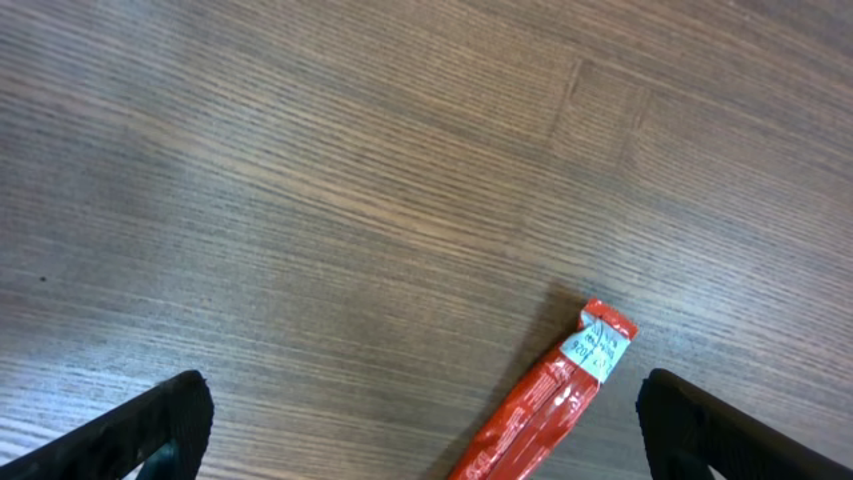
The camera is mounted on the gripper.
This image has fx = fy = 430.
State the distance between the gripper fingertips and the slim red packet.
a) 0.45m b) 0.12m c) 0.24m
b) 0.12m
